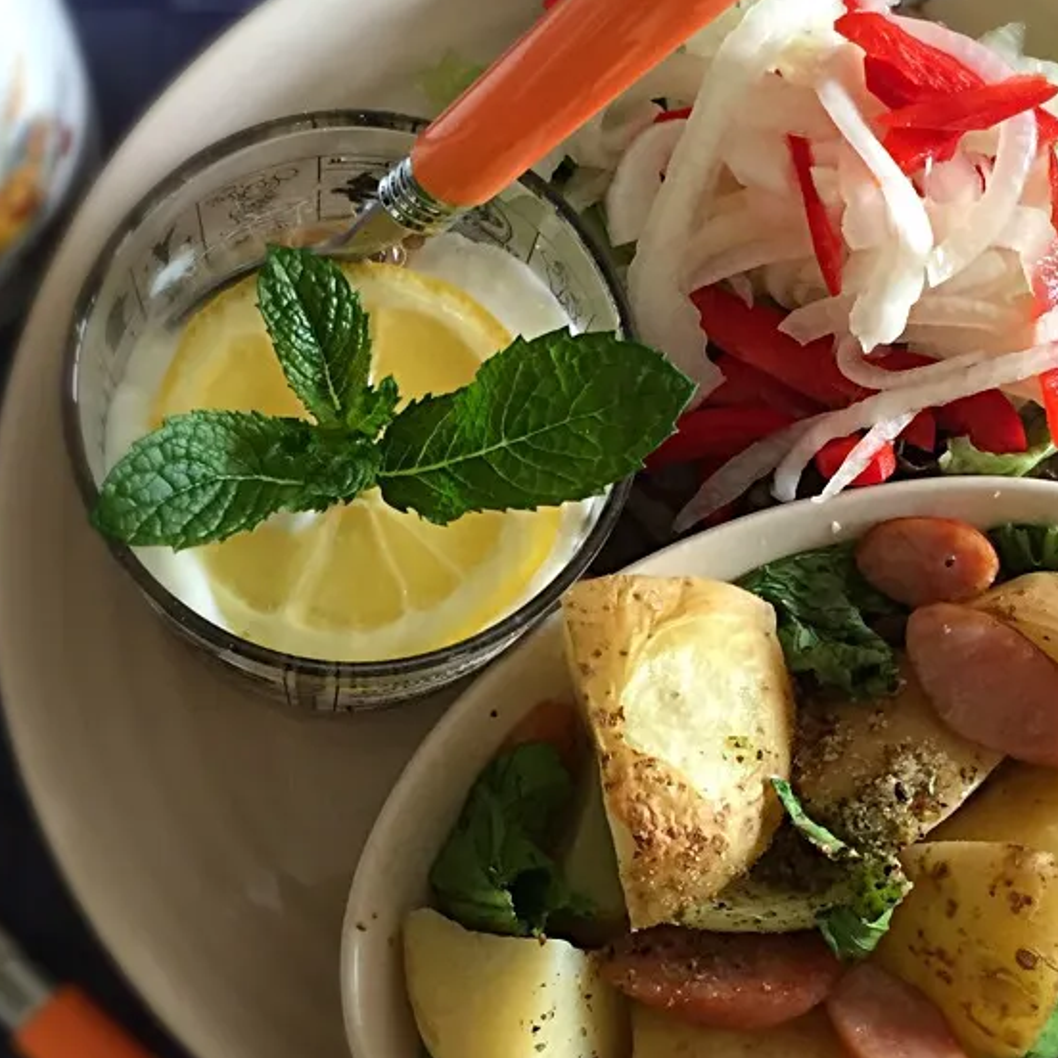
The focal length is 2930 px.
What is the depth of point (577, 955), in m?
0.401
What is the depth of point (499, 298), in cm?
42.9
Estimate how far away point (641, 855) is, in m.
0.387
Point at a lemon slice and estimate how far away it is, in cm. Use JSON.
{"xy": [359, 541], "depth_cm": 41.6}
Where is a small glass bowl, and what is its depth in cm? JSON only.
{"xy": [225, 250], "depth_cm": 43.3}
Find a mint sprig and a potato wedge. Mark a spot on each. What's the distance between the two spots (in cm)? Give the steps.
Mint sprig: pixel (374, 443), depth ≈ 39.3 cm
Potato wedge: pixel (681, 729), depth ≈ 39.0 cm
Gap across the image ≈ 5.6 cm
Depth gap = 39.3 − 39.0 = 0.3 cm
Straight-line distance = √(gap across the image² + depth gap²) = √(5.6² + 0.3²) = 5.6 cm
